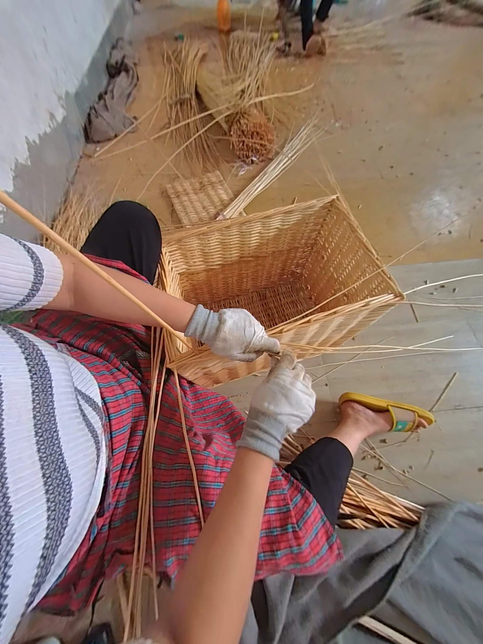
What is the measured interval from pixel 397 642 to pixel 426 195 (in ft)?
5.329

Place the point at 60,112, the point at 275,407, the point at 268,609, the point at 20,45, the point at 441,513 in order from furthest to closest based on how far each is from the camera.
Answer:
the point at 60,112, the point at 20,45, the point at 441,513, the point at 268,609, the point at 275,407

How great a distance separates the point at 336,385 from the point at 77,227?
1.317 meters

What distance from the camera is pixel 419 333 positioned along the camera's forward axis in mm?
818

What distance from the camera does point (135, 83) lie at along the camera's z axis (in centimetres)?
171.4

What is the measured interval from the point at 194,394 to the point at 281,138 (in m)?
1.632

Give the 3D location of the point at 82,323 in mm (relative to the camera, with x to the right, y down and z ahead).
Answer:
(-302, 4, 408)

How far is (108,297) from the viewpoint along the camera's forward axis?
32.1cm

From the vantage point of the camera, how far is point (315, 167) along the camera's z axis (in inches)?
46.46

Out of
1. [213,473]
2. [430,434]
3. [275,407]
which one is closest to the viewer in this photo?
[275,407]

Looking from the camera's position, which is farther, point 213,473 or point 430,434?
point 430,434

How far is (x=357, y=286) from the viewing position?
0.587 metres

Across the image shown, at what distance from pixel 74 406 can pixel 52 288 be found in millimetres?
155

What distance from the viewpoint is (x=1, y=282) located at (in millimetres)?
226

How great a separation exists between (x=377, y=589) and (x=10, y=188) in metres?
1.755

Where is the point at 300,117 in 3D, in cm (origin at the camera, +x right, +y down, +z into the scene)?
(42.1, -146.1, 153.3)

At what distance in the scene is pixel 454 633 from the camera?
18.34 inches

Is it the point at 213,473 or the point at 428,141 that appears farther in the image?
the point at 428,141

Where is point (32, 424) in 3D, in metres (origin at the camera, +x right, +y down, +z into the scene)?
(-0.194, 0.095, 0.199)

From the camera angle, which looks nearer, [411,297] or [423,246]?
[411,297]

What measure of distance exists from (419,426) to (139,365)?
0.787 meters

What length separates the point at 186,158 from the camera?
1.300 meters

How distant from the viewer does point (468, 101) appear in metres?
1.278
